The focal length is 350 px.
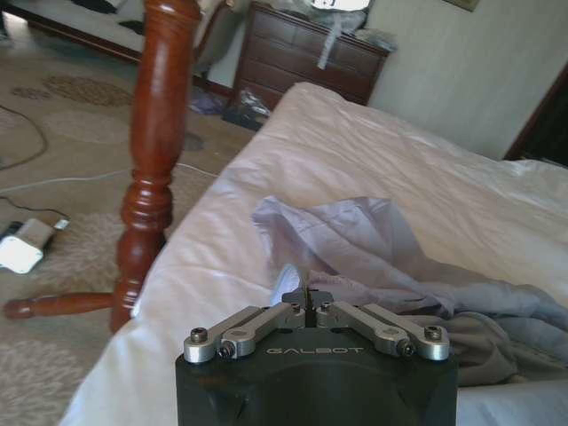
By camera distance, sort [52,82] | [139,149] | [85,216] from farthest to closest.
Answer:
[52,82]
[85,216]
[139,149]

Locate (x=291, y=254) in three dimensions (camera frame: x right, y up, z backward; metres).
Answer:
(0.006, -0.042, -0.397)

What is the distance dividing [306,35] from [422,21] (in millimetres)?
1125

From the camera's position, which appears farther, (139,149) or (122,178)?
(122,178)

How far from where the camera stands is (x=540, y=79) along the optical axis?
320.1 cm

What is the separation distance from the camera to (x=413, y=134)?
1.446 meters

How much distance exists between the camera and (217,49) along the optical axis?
299.8cm

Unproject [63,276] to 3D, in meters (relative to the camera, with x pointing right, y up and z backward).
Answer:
(-0.676, -0.180, -1.054)

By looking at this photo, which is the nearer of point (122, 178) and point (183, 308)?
point (183, 308)

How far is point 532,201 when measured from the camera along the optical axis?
1.132 meters

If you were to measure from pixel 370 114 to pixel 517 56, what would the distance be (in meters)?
2.583

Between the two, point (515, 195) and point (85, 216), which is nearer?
point (515, 195)

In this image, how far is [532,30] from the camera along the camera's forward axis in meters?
3.041

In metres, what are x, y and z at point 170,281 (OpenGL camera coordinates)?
(-0.107, -0.060, -0.326)

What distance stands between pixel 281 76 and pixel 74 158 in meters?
1.865

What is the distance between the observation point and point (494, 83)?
10.712ft

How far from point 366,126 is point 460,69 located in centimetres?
258.9

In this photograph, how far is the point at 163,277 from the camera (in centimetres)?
33.3

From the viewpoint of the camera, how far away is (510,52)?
10.277 ft

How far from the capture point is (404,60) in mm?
3259

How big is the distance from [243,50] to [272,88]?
1.249ft

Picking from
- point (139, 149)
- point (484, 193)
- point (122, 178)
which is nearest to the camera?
point (139, 149)

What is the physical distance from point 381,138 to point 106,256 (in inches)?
39.88
